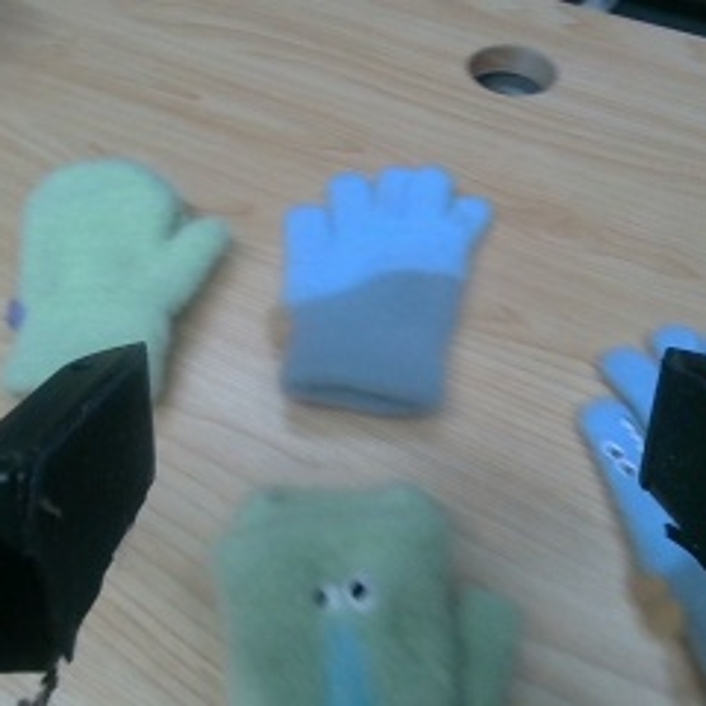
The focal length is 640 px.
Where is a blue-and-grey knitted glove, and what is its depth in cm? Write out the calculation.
Location: (380, 289)
Opposite edges: (283, 292), (463, 292)
Apparent size = 463 − 283 = 180 px
Real size ≈ 7.1 cm
Depth = focal length × real size ÷ apparent size = 640 × 7.1 ÷ 180 = 25.2 cm
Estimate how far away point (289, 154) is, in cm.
31.8
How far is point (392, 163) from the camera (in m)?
0.313
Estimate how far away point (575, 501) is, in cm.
21.4
